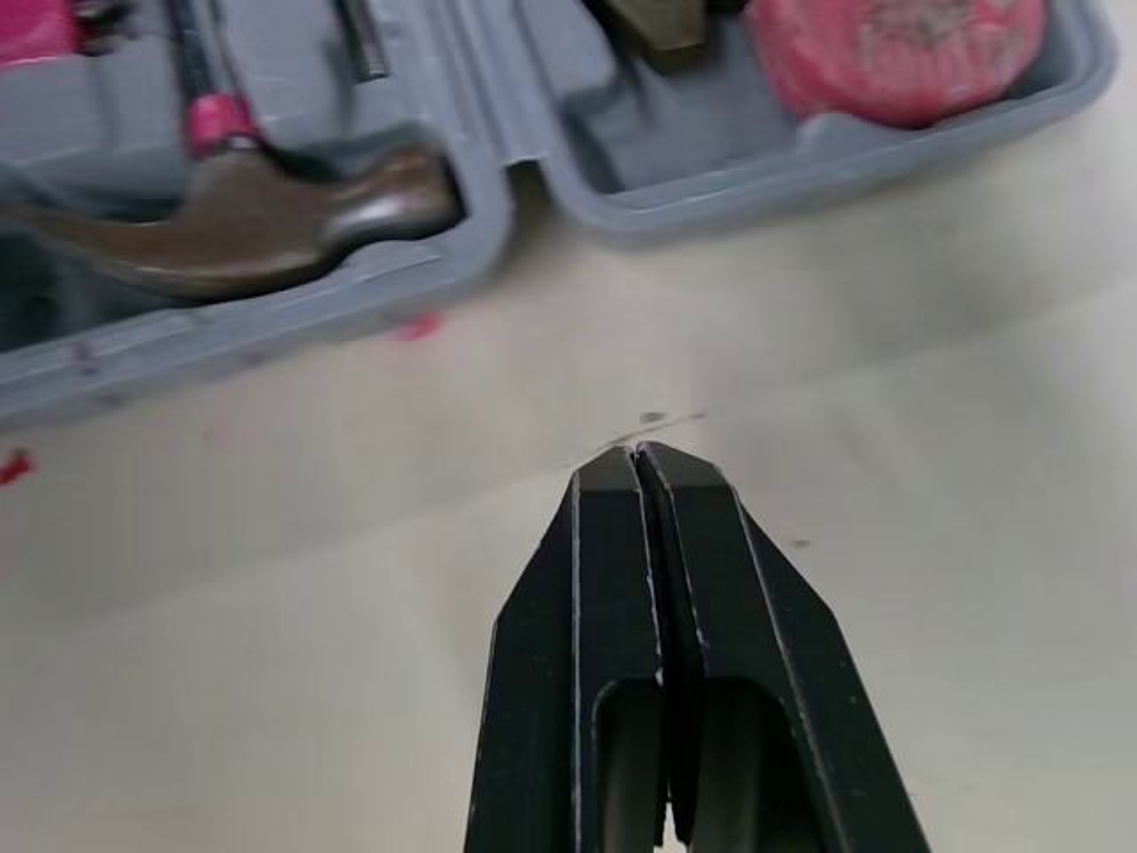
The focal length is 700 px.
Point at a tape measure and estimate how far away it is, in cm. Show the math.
Position in the image: (899, 45)
Edges: (763, 63), (1029, 63)
Apparent span = 1029 - 763 = 266 px
True span ~ 5.3 cm
Distance = focal length * true span / apparent span = 700 * 5.3 / 266 = 13.9 cm
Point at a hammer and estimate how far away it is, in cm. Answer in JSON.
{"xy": [267, 203], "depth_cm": 12.5}
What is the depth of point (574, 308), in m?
0.141
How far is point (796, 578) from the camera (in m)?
0.068
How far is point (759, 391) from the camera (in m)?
0.141
